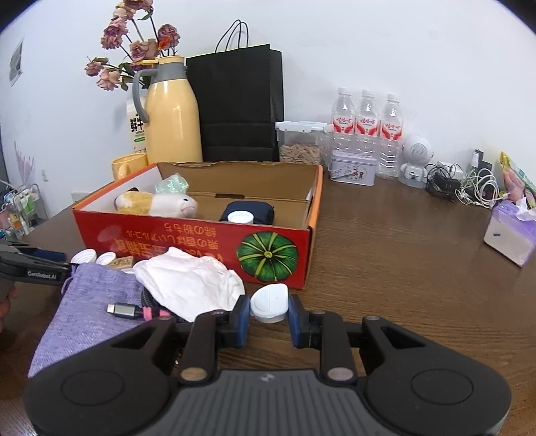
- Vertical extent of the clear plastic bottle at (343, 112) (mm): 214
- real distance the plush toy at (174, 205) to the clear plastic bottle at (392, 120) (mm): 535
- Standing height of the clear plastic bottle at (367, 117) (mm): 217
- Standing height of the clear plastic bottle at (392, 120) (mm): 216
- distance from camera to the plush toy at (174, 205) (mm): 321
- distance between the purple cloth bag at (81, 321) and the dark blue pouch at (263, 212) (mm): 252
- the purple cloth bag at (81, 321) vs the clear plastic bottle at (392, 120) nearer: purple cloth bag
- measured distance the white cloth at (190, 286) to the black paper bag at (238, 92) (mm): 513
